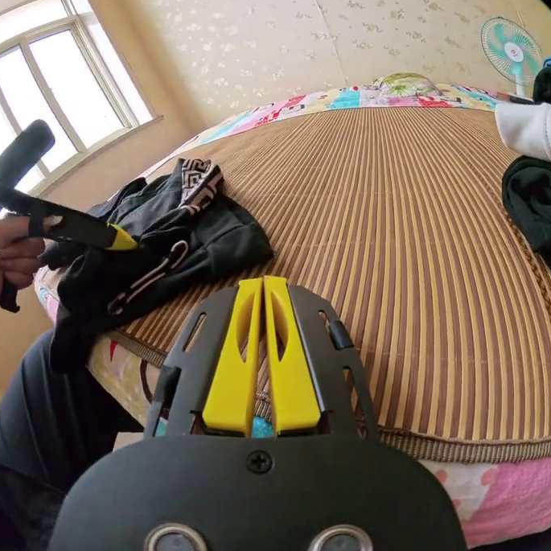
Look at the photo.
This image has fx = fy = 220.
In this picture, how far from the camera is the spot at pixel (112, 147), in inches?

44.3 in

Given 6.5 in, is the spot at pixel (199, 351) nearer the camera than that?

Yep

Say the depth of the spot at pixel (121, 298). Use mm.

191 mm

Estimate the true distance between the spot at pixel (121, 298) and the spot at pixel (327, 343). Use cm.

20.5 cm

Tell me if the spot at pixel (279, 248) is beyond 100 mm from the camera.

Yep

